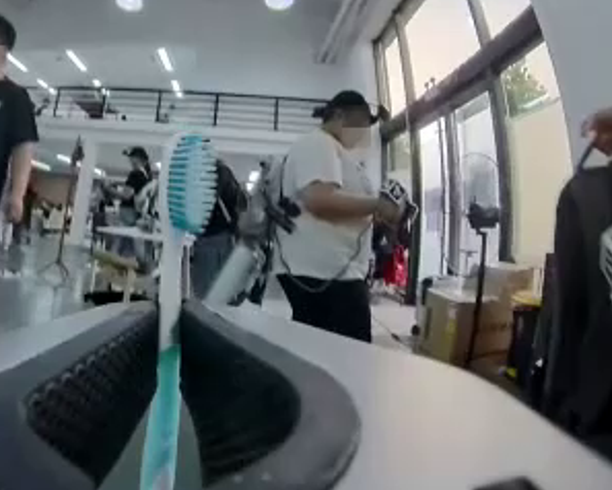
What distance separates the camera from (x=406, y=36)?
14.265ft

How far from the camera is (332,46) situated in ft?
18.57

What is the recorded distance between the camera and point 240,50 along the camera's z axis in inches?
224.33

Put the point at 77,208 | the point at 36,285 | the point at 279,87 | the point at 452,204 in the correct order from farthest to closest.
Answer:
the point at 279,87 → the point at 77,208 → the point at 452,204 → the point at 36,285

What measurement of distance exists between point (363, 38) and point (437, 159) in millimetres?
2844

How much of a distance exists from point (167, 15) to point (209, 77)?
1.82 meters

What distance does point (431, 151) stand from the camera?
424.0 centimetres

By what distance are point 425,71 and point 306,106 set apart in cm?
286.2

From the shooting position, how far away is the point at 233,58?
571.6 cm

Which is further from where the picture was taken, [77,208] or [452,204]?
[77,208]

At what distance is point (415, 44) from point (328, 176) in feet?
13.95

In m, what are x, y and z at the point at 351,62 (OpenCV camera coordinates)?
(1.127, -3.477, 5.785)

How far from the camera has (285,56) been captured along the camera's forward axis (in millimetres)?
5957

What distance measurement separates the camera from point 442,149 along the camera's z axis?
3.92 meters

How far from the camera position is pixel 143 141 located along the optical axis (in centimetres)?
535.1

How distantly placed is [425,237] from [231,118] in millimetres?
4225

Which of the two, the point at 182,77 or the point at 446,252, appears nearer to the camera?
the point at 446,252

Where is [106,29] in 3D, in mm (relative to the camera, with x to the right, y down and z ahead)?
(-4186, -4766, 4786)

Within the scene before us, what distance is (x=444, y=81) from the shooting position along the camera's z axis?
11.539 feet

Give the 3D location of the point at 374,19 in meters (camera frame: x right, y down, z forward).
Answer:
(1.440, -3.587, 4.618)

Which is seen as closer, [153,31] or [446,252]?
[446,252]

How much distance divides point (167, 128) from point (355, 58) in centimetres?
395.6

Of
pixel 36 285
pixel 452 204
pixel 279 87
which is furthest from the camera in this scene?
pixel 279 87
